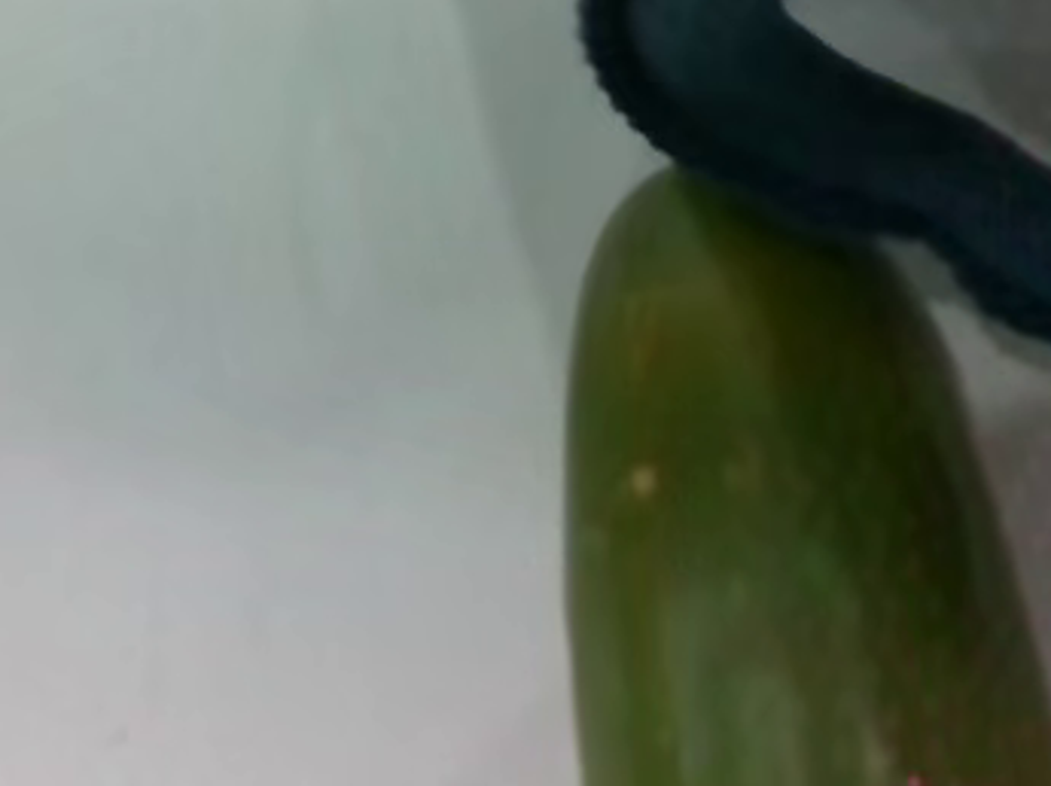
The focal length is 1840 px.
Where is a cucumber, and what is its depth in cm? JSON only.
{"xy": [799, 589], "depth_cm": 17.0}
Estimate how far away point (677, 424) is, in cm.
18.1
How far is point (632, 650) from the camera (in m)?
0.177
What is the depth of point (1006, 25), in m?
0.227
